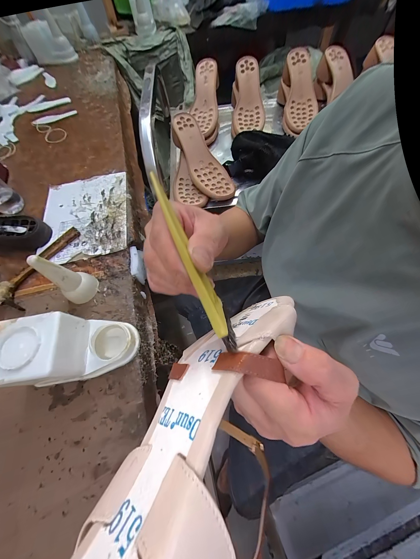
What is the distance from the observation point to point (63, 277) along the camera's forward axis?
0.388m

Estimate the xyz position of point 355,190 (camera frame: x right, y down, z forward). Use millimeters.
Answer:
(157, -96, 213)

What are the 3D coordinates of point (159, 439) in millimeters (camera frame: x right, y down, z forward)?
(-29, 92, 114)

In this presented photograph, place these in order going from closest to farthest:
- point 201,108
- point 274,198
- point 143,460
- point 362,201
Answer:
point 143,460, point 362,201, point 274,198, point 201,108

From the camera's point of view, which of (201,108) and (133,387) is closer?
(133,387)

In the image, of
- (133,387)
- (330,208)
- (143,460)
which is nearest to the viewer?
(143,460)

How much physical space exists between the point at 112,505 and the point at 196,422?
0.054m

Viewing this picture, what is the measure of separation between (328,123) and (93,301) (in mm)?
508

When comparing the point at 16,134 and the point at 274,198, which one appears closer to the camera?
the point at 274,198

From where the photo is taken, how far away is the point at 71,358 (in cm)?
32.7

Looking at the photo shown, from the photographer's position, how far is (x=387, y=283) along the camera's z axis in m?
0.197

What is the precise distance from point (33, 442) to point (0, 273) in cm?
38.6

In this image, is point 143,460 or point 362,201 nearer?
point 143,460

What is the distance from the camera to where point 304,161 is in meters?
0.254

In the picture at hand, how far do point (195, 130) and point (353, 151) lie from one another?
422 millimetres

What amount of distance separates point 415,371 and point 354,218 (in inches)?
6.50

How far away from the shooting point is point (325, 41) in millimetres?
1348

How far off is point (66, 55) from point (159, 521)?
6.229 ft

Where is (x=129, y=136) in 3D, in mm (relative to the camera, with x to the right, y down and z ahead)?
(-344, -610, 845)

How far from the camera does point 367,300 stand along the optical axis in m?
0.212

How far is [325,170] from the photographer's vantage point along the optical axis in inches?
9.37

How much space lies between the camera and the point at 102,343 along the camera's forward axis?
1.274ft

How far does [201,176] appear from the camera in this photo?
49.7cm
